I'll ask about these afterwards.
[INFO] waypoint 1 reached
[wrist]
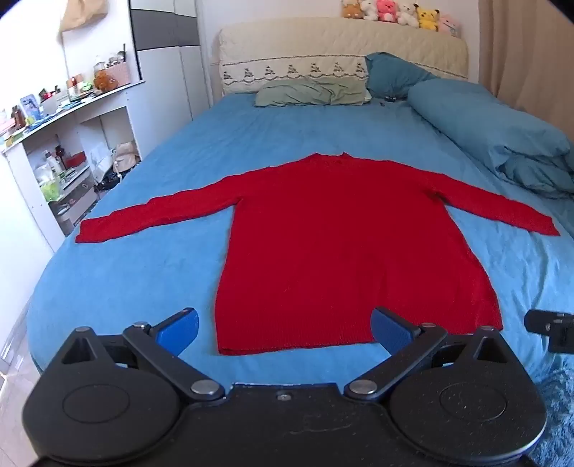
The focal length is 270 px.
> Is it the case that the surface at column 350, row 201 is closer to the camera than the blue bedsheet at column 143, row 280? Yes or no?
no
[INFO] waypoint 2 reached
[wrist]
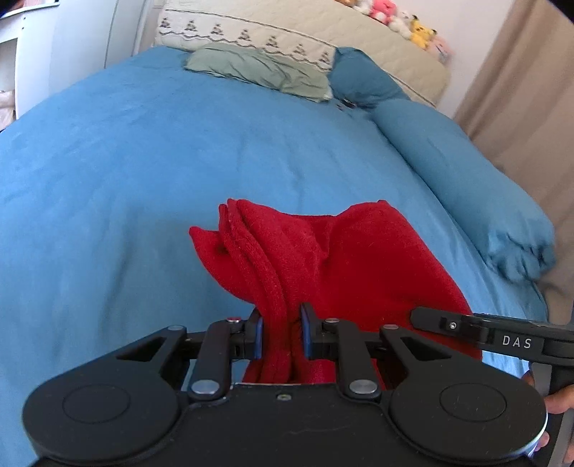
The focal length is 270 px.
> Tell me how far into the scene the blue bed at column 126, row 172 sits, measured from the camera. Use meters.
Approximately 0.347 m.
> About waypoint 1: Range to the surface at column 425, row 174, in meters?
That's 0.630 m.
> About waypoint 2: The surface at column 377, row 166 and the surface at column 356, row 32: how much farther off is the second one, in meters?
Around 0.415 m, I think.
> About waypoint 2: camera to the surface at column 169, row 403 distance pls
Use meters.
About 0.052 m.
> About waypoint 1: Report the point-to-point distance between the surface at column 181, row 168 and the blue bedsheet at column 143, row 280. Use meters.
Somewhere around 0.445 m.
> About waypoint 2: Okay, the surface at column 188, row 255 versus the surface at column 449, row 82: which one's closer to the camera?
Pretty sure it's the surface at column 188, row 255.
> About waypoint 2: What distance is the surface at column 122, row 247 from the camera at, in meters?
The surface at column 122, row 247 sits about 0.268 m away.
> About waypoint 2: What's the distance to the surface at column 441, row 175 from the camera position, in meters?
Approximately 0.717 m.
